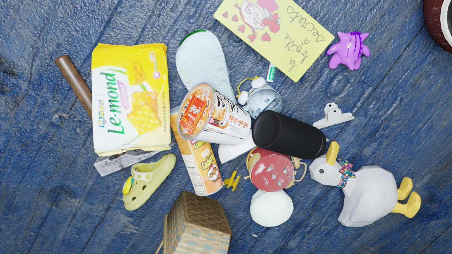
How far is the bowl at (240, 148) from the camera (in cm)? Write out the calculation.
Edges: (218, 155), (252, 139)
Physical span parallel to the image plane ≈ 9.2 cm
Apparent span = √((252 - 218)² + (155 - 139)²) = 38 px
Focal length ≈ 320 px
Distance = focal length × physical span / apparent span = 320 × 9.2 / 38 = 77.5 cm
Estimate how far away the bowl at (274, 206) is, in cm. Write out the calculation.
Edges: (249, 209), (293, 209)
Physical span parallel to the image plane ≈ 12.1 cm
Apparent span = 293 - 249 = 44 px
Distance = focal length × physical span / apparent span = 320 × 12.1 / 44 = 88.0 cm
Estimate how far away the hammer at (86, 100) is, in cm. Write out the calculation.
Edges: (55, 60), (149, 157)
Physical span parallel to the image plane ≈ 31.7 cm
Apparent span = √((149 - 55)² + (157 - 60)²) = 135 px
Distance = focal length × physical span / apparent span = 320 × 31.7 / 135 = 75.1 cm
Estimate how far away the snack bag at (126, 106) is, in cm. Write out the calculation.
Edges: (123, 45), (123, 152)
Physical span parallel to the image plane ≈ 23.1 cm
Apparent span = 152 - 45 = 107 px
Distance = focal length × physical span / apparent span = 320 × 23.1 / 107 = 69.1 cm
